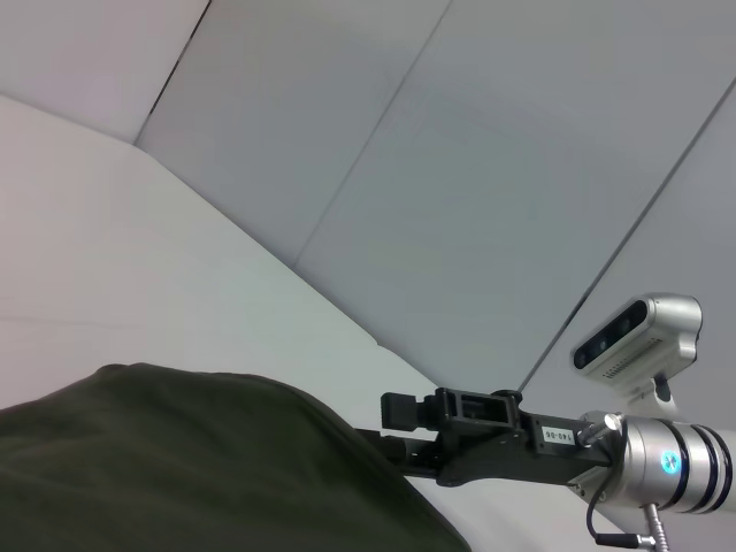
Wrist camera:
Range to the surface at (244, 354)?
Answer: 63cm
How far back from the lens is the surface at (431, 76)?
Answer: 96cm
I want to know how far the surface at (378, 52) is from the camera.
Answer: 100cm
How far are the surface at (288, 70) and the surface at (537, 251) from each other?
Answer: 47cm
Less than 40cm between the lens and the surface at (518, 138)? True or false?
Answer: False
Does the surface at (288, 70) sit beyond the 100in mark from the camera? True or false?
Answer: False
